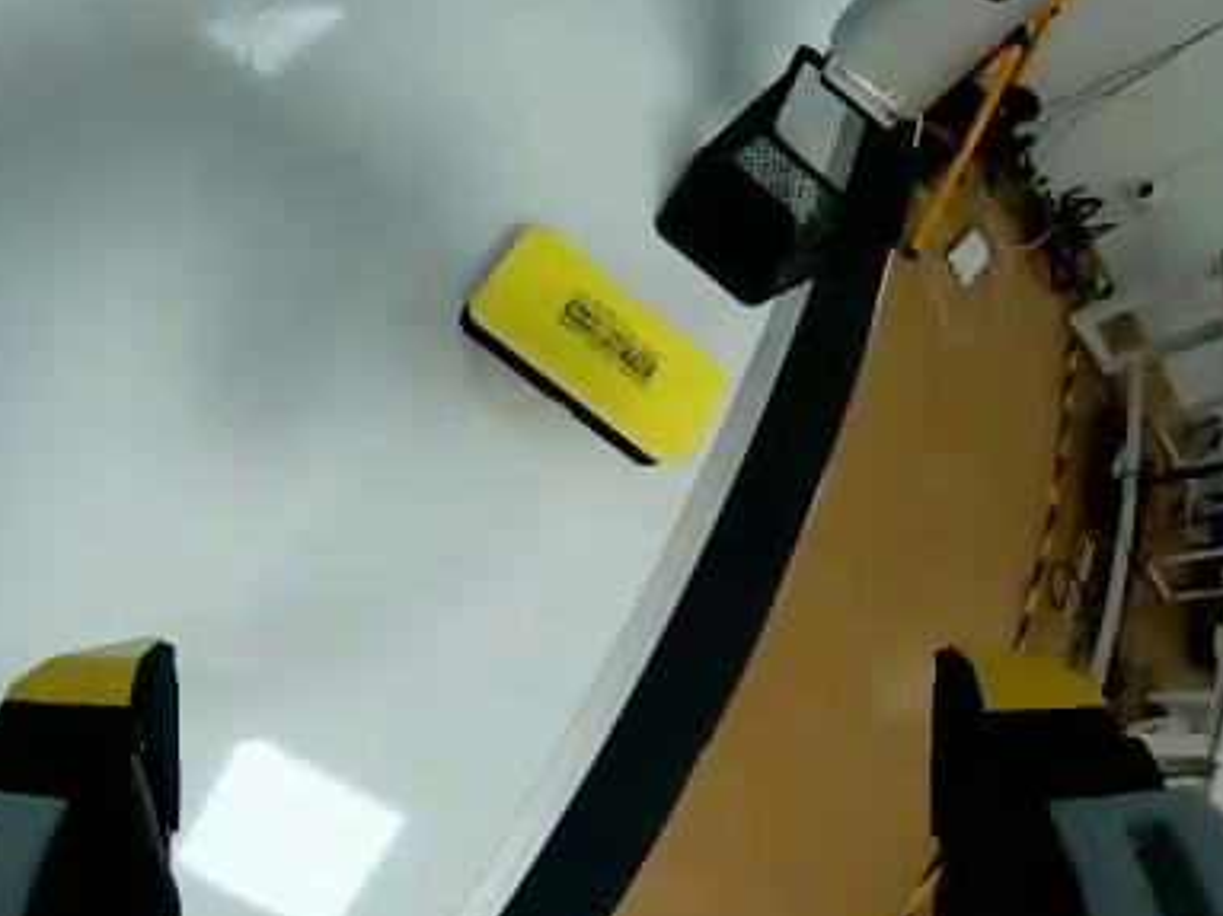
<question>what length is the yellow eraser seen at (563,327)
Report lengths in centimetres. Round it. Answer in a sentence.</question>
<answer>Lengthwise, the yellow eraser seen at (563,327) comes in at around 11 cm.</answer>
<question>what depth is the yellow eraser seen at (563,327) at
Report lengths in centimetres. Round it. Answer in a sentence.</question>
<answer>The camera is separated from the yellow eraser seen at (563,327) by 27 cm.</answer>
